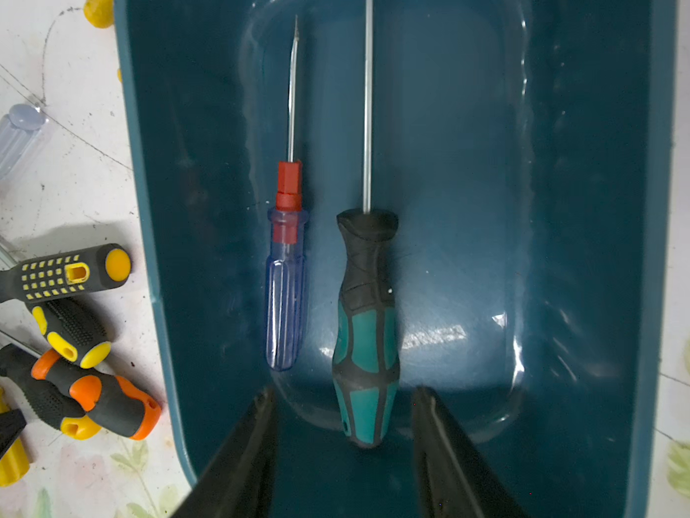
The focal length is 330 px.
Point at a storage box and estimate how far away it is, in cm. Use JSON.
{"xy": [189, 185], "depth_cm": 14.4}
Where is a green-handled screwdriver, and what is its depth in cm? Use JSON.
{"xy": [367, 319], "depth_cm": 15.2}
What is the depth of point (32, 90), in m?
0.213
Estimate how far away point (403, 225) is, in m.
0.167
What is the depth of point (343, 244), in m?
0.176
